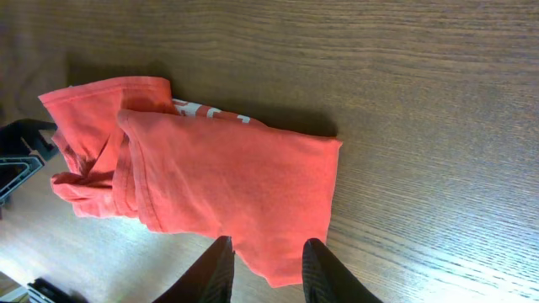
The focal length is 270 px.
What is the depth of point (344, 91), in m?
0.236
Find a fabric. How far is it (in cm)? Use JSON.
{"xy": [220, 176], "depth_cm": 27.0}
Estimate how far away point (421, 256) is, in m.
0.240
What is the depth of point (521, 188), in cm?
19.9
